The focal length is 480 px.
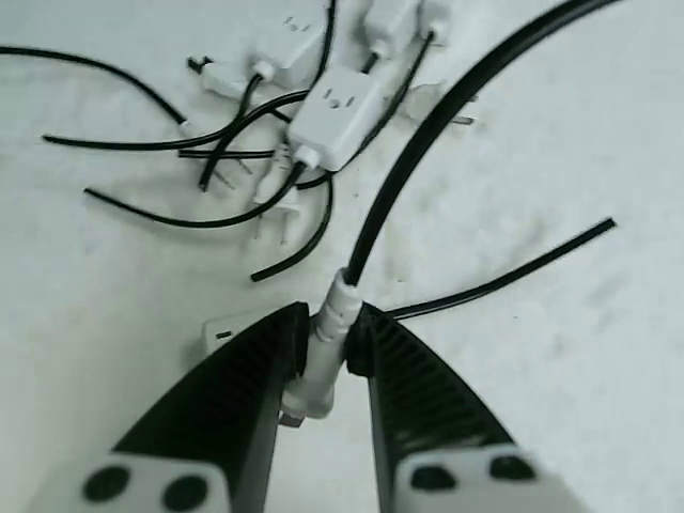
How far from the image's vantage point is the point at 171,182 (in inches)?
10.16

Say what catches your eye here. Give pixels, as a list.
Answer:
- lone socket (229, 331)

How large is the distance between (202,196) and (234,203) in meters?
0.02

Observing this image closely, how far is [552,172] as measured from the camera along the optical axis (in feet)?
0.79

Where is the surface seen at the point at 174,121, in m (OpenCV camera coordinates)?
(-0.091, -0.073, 0.273)

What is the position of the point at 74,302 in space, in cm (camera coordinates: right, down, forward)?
(-12.7, 2.5, 23.7)

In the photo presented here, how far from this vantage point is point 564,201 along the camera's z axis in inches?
9.25

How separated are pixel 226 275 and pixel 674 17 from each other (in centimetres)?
28.2

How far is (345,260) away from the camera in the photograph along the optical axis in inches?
9.18

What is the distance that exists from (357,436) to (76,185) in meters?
0.20

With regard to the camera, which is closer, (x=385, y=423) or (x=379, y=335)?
(x=385, y=423)

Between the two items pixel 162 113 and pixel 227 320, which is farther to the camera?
pixel 162 113

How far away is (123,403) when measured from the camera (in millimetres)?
217

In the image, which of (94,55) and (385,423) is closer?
(385,423)

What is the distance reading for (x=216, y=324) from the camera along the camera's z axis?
0.726 feet

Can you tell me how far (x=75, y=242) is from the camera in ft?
0.82

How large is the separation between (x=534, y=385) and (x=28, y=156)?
0.29 m

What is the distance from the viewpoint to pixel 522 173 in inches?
9.54
